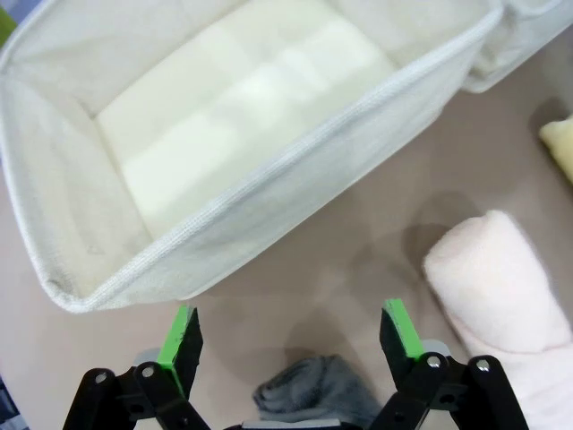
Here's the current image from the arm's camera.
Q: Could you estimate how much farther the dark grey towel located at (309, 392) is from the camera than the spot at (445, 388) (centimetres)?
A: 9.7 cm.
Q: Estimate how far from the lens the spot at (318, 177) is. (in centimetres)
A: 16.0 cm.
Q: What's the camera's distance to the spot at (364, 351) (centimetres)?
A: 23.7 cm.
